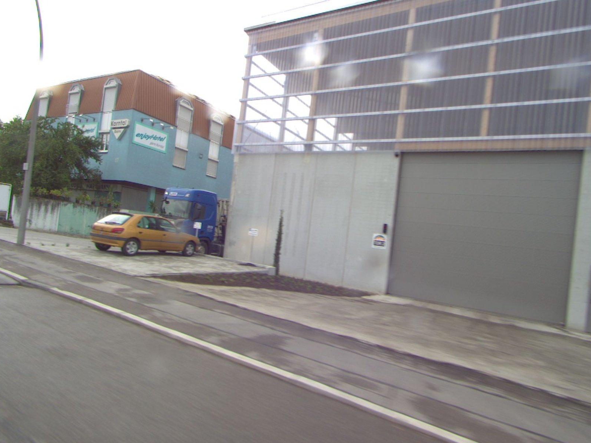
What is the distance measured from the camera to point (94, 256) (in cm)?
1102

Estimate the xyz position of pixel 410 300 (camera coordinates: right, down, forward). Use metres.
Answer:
(4.74, 3.16, 15.01)

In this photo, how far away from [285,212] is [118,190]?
16.5 metres

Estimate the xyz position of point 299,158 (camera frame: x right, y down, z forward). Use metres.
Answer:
(0.18, -2.98, 18.21)

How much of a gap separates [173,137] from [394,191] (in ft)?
63.4

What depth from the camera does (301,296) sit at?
11.3 metres

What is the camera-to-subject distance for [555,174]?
13.2 meters

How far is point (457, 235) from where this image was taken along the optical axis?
1463 centimetres

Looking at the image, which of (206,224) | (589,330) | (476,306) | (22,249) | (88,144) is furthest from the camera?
(88,144)

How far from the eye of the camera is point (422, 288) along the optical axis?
1511cm

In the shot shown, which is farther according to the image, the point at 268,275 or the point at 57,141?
the point at 57,141

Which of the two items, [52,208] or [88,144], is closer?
[52,208]

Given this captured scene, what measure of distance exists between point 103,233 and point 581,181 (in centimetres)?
1613

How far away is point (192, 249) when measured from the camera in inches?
559

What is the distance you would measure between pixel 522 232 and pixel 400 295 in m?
5.10

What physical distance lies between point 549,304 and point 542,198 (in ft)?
11.9

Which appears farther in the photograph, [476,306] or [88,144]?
[88,144]

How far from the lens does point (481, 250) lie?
1417 centimetres

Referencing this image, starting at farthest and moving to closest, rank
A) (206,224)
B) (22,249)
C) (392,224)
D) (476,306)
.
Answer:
(206,224) → (392,224) → (476,306) → (22,249)

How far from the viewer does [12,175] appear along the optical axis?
70.5 ft

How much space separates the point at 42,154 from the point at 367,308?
22.1 m

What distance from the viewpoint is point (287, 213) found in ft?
59.8

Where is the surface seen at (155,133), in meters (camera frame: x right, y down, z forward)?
(-10.33, -6.21, 26.93)
